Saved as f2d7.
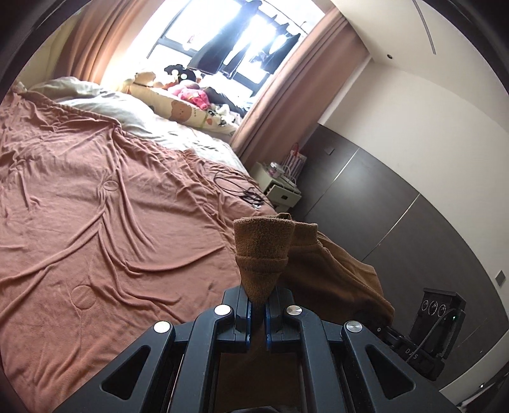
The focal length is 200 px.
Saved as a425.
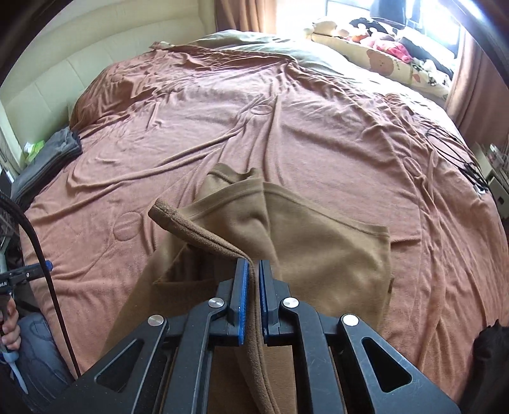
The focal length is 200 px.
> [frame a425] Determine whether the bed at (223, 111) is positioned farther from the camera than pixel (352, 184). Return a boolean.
True
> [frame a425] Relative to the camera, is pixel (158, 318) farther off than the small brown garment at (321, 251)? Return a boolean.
False
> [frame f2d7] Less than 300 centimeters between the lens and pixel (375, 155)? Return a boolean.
True
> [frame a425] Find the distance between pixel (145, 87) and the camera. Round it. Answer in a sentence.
Its depth is about 55 centimeters.
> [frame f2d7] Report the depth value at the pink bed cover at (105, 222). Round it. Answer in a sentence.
It's roughly 40 centimeters from the lens.
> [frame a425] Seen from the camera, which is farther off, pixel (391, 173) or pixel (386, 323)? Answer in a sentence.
The farther one is pixel (391, 173).
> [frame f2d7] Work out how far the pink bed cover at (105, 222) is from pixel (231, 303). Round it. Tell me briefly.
Somewhere around 48 centimeters.
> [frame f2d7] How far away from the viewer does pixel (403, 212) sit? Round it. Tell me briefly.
Roughly 119 centimeters.
